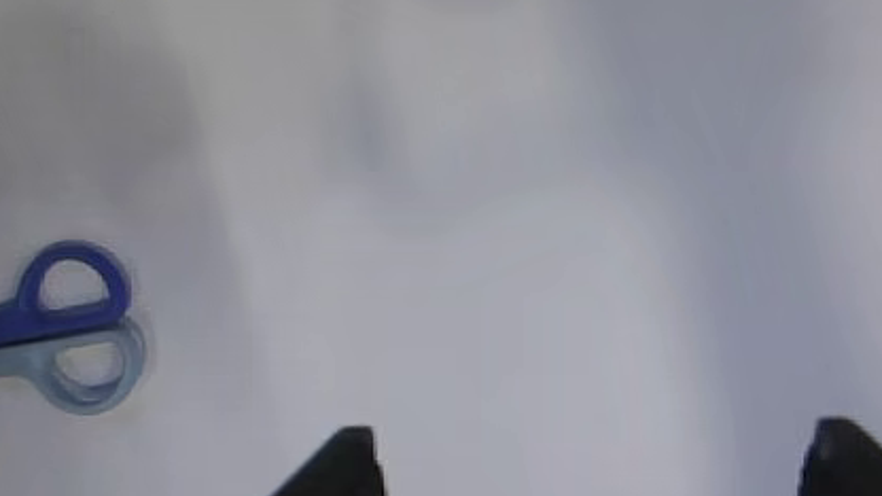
Question: What is the depth gap between the gripper fingertips and the scissors, along the approach direction only?
Answer: 18.6 cm

Question: How much do the fingers need to go left or right to get in line with the scissors?
Answer: left: 17.1 cm

